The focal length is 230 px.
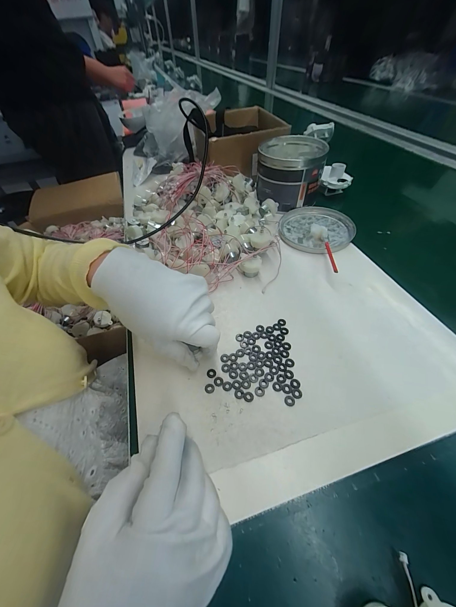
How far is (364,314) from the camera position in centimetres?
31.4

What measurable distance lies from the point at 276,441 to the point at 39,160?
65.49 inches

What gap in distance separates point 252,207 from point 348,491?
16.75 inches

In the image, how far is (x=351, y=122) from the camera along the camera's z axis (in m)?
0.83

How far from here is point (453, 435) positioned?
225 mm

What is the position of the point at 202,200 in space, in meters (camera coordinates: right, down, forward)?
(-0.051, -0.207, 0.449)

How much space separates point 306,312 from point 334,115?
1012 mm

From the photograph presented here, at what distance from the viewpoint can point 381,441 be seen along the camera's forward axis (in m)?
0.22

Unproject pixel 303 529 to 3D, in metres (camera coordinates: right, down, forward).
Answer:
(0.060, 0.178, 0.190)

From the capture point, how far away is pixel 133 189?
56.6cm

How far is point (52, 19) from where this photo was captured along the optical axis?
54.7 cm

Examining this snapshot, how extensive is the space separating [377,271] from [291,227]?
0.546ft

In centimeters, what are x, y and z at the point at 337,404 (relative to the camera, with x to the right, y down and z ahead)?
(11.2, 10.3, 24.4)

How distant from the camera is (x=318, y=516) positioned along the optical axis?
0.638 ft

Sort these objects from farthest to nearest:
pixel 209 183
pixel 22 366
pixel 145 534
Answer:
pixel 209 183 > pixel 22 366 > pixel 145 534

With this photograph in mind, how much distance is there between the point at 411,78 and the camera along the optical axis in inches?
42.82

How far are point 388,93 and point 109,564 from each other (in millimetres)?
1872

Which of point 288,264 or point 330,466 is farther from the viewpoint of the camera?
point 288,264

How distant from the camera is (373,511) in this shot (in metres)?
0.20

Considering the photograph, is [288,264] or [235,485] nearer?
[235,485]

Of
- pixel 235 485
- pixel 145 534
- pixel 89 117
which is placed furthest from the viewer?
pixel 89 117

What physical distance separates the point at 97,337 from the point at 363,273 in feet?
1.49
